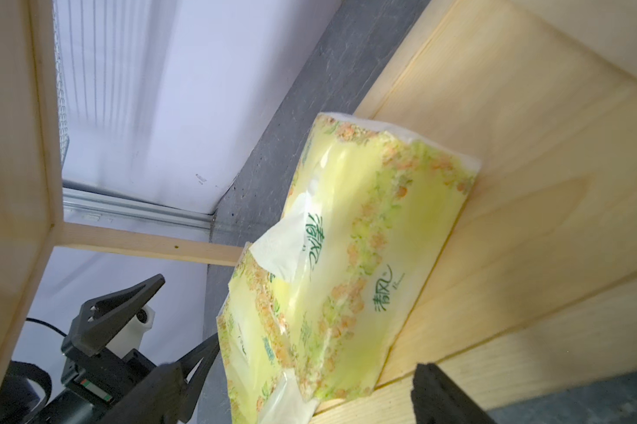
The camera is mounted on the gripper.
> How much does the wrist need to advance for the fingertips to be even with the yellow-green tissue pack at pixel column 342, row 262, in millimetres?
The yellow-green tissue pack at pixel column 342, row 262: 53 millimetres.
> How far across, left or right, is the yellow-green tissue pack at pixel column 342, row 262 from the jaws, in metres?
Just about 0.022 metres to the right.
